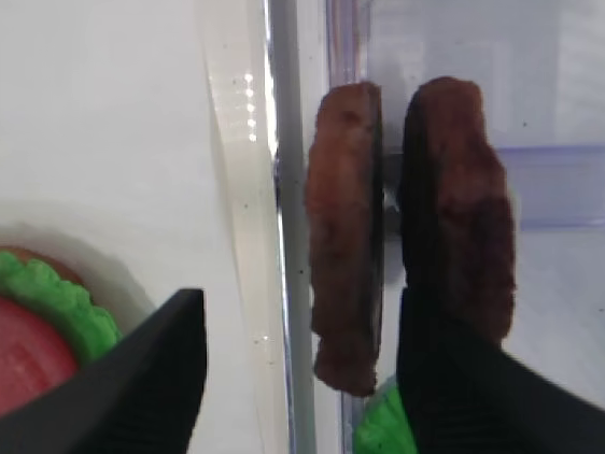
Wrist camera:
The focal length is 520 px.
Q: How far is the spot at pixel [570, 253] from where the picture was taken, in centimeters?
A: 21.5 cm
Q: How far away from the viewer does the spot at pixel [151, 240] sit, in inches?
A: 8.7 in
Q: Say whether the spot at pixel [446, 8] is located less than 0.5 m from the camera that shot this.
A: Yes
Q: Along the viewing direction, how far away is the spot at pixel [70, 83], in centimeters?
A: 20.3 cm
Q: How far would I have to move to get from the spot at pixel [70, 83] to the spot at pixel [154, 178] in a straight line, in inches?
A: 1.9 in
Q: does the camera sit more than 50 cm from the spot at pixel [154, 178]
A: No
